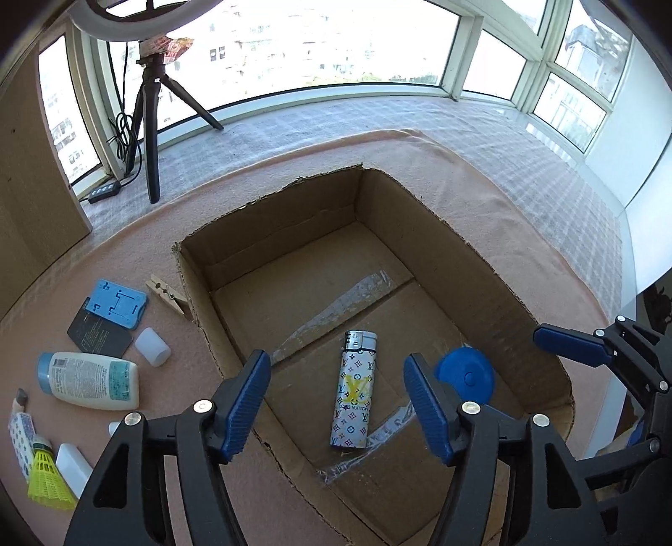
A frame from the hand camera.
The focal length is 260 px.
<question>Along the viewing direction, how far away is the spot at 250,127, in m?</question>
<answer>0.355</answer>
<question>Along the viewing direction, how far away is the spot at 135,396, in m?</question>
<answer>0.135</answer>
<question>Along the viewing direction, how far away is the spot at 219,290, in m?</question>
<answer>0.192</answer>
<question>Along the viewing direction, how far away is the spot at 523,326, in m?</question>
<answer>0.148</answer>
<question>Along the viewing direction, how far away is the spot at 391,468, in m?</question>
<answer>0.138</answer>
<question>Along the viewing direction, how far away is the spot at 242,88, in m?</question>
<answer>0.354</answer>
